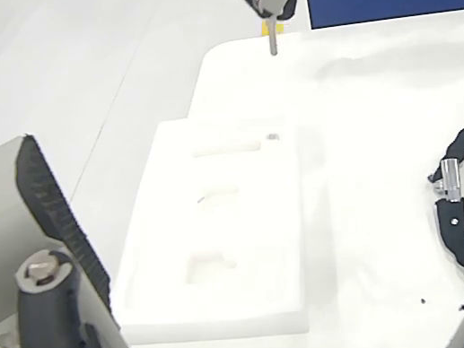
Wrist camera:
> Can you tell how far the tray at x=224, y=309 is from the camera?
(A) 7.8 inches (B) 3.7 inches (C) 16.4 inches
C
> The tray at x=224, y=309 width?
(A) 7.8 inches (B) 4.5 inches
A
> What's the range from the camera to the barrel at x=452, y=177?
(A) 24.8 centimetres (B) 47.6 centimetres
B
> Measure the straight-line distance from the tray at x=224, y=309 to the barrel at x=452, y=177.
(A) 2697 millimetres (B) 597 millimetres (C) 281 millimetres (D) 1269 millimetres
C
